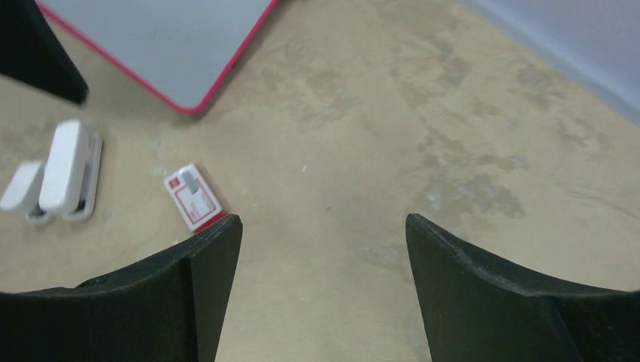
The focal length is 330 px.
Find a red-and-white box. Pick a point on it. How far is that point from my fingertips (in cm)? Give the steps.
Where the fingertips would meet: at (322, 220), depth ~ 15.0 cm
Red-and-white box: at (194, 197), depth ~ 32.9 cm
Ahead = object depth - fingertip depth = 32.9 - 15.0 = 17.9 cm
Right of the fingertips ~ -13.1 cm
Down from the fingertips ~ -0.4 cm
Distance = sqrt(ahead**2 + right**2 + down**2) = sqrt(17.9**2 + (-13.1)**2 + (-0.4)**2) = 22.2 cm
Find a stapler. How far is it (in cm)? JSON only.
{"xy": [72, 169], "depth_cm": 32.4}
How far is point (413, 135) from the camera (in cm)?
36.7
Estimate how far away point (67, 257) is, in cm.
32.5
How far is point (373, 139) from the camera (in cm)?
36.8
